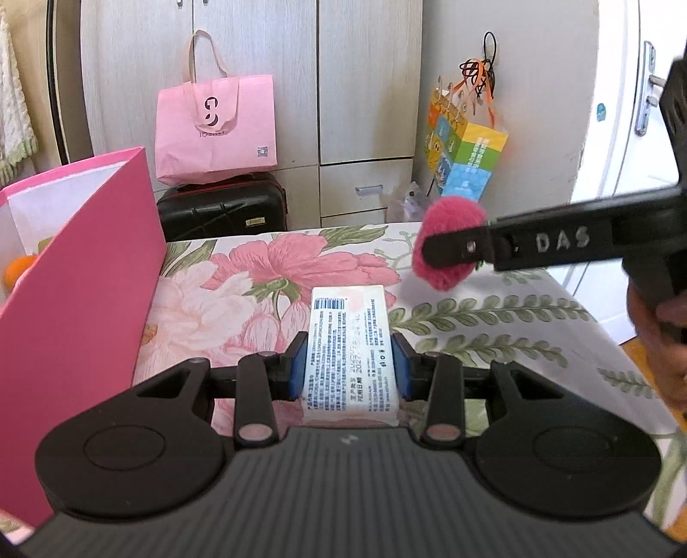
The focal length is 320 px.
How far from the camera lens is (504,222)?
10.2 centimetres

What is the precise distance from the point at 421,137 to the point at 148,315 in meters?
1.00

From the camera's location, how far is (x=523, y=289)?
0.26 m

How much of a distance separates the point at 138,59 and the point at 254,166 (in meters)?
0.49

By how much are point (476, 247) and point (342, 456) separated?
0.11 metres

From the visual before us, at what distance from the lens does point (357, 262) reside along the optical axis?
0.931ft

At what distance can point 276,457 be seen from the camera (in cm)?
5.2

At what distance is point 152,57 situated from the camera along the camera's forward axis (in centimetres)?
60.8

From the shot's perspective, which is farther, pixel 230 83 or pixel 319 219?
pixel 319 219

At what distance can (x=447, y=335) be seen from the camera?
21.2 centimetres

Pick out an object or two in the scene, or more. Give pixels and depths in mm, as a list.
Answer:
- white tissue pack [348, 348]: 132 mm
- floral bedspread [266, 266]: 275 mm

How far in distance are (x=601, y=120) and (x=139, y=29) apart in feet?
3.59

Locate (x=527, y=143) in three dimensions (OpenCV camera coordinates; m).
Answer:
(0.381, -0.256, 0.565)

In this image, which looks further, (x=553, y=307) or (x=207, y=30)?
(x=207, y=30)

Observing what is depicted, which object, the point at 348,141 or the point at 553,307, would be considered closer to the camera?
the point at 553,307

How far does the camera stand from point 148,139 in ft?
2.40

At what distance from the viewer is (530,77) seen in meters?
0.51

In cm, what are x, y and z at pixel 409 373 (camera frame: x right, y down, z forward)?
(2.2, 3.8, 10.6)
